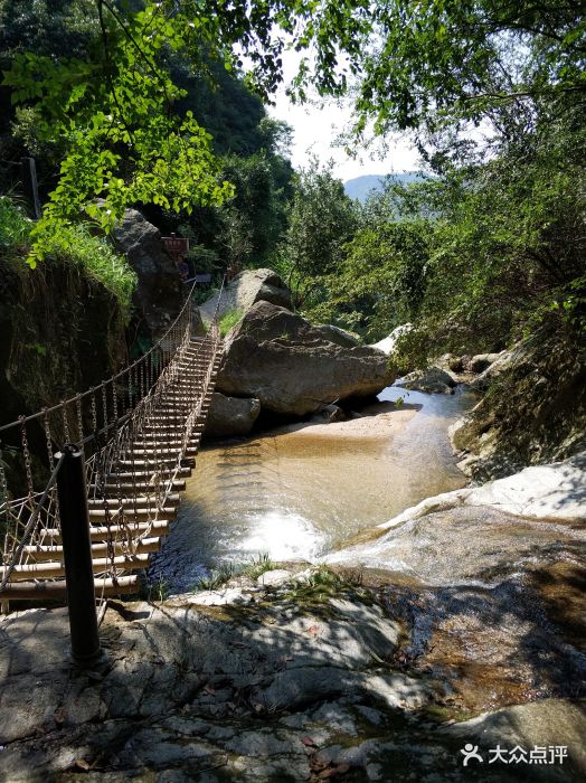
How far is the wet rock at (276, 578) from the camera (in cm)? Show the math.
Endpoints: (257, 578), (291, 578)
Real span ~ 24.6 cm
Span in pixels = 291 - 257 = 34 px
Focal length ~ 480 px
Distance from the camera = focal length * real span / span in pixels = 480 * 24.6 / 34 = 347.3 cm
